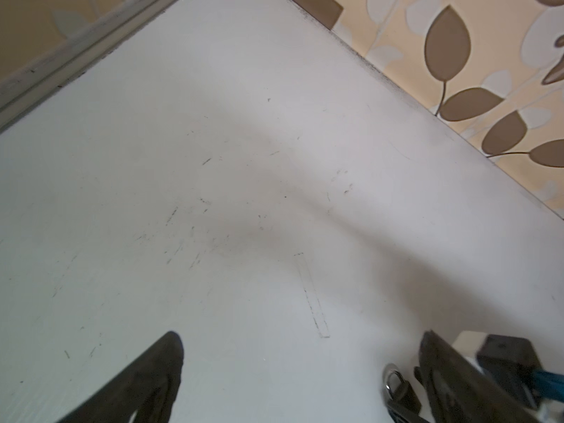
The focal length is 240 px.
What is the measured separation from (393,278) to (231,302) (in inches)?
8.29

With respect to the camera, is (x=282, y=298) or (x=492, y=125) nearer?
(x=282, y=298)

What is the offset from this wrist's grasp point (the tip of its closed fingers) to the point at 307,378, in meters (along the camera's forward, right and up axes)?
(0.142, 0.019, -0.106)

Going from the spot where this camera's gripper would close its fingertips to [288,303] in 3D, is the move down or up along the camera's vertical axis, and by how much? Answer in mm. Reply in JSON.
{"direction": "down", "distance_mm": 41}

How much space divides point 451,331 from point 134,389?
0.379m

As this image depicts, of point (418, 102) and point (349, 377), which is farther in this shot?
point (418, 102)

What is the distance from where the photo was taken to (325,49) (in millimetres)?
409

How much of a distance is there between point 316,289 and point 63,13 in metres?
0.417

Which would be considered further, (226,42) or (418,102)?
(418,102)

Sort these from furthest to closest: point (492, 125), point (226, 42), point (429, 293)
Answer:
1. point (492, 125)
2. point (226, 42)
3. point (429, 293)

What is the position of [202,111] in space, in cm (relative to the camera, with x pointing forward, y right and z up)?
(29.4, -9.5, 11.3)

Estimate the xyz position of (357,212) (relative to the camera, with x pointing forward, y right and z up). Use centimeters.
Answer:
(31.9, 10.6, -0.1)

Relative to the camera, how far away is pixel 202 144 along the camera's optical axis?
280 millimetres

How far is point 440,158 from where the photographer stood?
1.378 feet

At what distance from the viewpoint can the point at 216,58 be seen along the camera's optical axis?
0.327m

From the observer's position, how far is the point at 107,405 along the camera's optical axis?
65 mm

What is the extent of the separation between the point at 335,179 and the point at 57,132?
298 mm

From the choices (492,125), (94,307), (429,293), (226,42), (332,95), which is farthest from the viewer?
(492,125)

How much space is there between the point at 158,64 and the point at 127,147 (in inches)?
4.44

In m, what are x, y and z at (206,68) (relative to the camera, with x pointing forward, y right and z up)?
(0.316, -0.097, 0.174)

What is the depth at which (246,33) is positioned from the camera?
14.21 inches

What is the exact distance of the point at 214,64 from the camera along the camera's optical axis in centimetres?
32.2

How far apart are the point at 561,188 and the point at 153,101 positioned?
0.819 m

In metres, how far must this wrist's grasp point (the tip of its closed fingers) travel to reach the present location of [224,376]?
0.161

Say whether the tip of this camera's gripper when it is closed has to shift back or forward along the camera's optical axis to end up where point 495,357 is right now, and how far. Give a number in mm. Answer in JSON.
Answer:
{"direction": "forward", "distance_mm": 57}

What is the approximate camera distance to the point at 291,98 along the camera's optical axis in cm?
34.7

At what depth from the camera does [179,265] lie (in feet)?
0.768
